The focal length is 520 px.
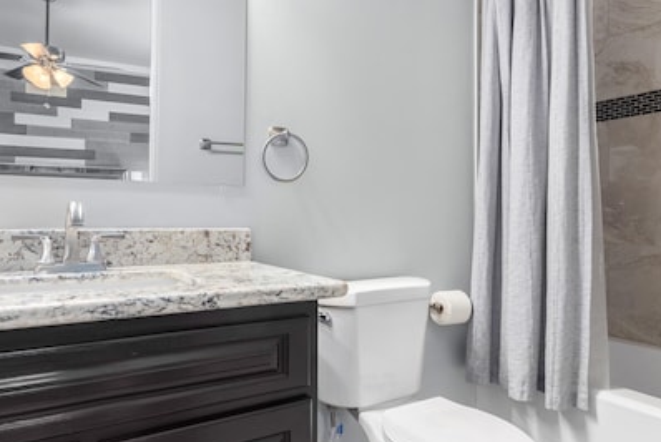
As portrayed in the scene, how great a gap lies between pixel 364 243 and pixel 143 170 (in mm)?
749

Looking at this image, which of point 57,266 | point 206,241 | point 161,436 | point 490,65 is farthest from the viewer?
point 490,65

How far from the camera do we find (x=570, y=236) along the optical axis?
1602 millimetres

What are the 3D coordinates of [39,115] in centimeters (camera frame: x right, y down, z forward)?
(-72, -26, 133)

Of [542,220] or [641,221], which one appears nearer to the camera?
[542,220]

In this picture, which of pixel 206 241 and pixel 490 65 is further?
pixel 490 65

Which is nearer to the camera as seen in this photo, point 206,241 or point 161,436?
point 161,436

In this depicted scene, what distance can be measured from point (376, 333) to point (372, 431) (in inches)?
10.5

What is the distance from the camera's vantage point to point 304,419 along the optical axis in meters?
1.06

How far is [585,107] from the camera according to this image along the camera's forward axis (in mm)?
1570

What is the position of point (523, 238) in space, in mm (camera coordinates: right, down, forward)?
(640, 56, 1689)

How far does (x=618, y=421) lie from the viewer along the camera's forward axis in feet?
5.10

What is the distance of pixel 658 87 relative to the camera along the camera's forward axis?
2.06 m

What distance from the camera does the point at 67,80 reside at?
4.44ft

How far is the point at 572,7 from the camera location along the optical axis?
1.56 meters

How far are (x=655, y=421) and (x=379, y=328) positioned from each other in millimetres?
827

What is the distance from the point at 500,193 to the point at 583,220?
0.35 m

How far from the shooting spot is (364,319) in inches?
59.4

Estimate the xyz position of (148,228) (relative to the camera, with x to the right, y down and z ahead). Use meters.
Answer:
(-0.48, 0.02, 1.43)

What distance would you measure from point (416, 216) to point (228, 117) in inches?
30.4

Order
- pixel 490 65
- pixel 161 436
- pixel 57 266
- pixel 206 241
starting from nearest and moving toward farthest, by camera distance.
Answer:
pixel 161 436
pixel 57 266
pixel 206 241
pixel 490 65

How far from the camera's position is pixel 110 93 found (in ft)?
4.61

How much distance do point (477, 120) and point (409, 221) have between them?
19.0 inches
